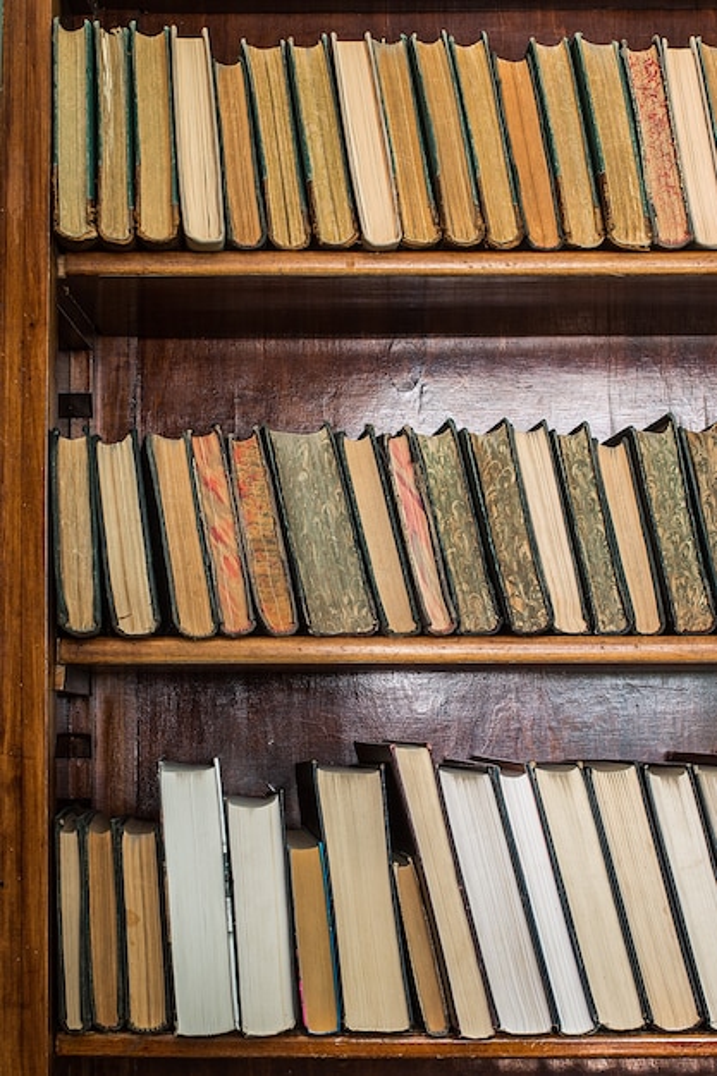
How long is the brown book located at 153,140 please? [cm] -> 18
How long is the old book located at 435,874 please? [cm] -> 25
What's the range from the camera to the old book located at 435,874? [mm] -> 1450
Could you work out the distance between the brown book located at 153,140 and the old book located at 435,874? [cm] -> 65
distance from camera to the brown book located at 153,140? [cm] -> 150
